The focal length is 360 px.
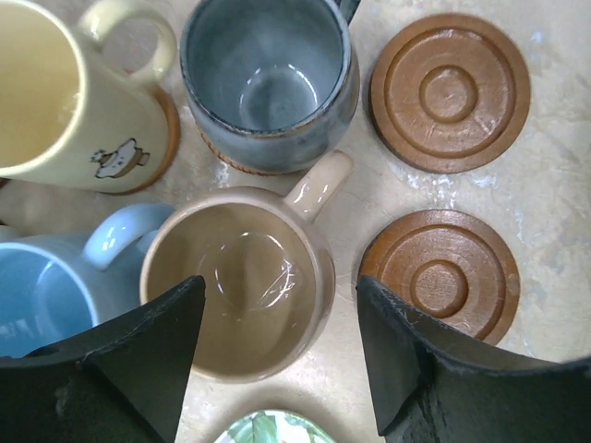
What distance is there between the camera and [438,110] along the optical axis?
250mm

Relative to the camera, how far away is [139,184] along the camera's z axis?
24.9 cm

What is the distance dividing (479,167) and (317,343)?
0.549ft

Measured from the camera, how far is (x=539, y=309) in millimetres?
254

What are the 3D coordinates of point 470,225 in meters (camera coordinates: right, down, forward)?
(0.116, 0.001, 0.244)

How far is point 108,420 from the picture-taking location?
0.236 ft

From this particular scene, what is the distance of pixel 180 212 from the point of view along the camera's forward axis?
163 millimetres

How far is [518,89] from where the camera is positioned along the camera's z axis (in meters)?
0.244

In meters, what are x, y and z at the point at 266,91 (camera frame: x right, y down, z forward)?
(-0.023, -0.090, 0.244)

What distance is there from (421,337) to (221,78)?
188mm

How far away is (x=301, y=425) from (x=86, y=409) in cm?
22.1

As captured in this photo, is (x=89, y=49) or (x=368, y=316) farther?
(x=89, y=49)

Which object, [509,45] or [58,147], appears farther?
[509,45]

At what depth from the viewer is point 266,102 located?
0.800 feet

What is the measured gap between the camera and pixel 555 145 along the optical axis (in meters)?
0.253

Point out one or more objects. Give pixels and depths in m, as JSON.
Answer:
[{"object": "dark grey-blue cup", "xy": [267, 77], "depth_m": 0.244}, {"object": "tan cup", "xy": [237, 281], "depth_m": 0.252}, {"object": "light blue cup", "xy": [41, 300], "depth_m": 0.243}, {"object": "yellow cup", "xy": [54, 97], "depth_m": 0.230}]

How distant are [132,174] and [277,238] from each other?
10.3 centimetres

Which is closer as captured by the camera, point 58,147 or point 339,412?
point 58,147
